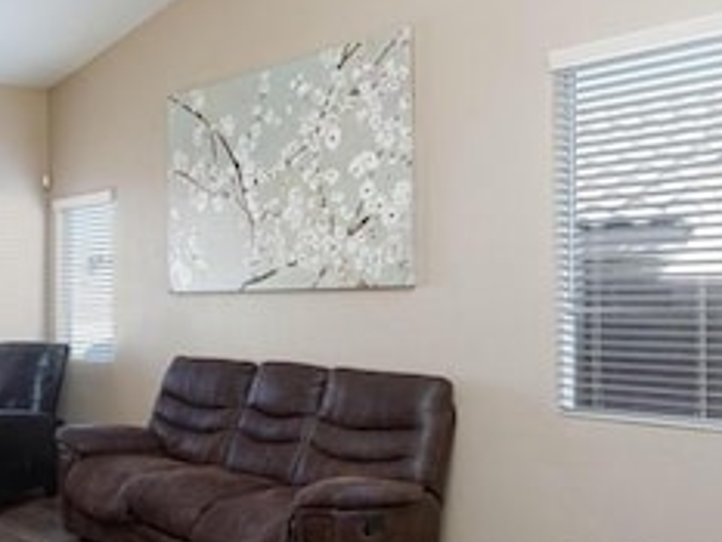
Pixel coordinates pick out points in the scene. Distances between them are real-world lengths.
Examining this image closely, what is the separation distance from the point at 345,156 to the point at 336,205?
0.80 ft

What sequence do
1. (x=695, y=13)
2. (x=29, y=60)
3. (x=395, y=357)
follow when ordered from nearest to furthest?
(x=695, y=13), (x=395, y=357), (x=29, y=60)

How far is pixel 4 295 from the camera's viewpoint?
5.88m

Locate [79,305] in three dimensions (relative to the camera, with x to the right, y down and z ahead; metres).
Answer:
(-2.02, 0.24, 5.92)

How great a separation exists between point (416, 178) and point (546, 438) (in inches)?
50.0

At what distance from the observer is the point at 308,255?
4.44 m

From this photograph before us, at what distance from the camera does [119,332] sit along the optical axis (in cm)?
556

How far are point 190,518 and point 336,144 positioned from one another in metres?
1.93

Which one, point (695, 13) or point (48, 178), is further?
point (48, 178)

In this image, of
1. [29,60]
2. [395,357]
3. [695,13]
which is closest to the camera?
[695,13]

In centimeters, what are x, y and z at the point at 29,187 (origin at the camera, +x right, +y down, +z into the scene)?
(-244, -62, 605)

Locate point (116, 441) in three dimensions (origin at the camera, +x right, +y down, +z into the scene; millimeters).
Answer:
(-1317, 913, 4444)

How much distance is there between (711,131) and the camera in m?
3.44

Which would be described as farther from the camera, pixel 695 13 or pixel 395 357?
pixel 395 357

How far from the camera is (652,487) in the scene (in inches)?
136

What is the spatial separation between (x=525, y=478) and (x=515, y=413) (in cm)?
27

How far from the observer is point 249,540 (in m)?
3.41

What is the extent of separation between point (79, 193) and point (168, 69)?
1221 millimetres

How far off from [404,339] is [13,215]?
334cm

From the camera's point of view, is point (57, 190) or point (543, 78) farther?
point (57, 190)

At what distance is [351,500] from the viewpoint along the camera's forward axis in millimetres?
3380

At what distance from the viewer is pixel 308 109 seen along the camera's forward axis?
14.7ft

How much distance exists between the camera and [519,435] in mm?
3780
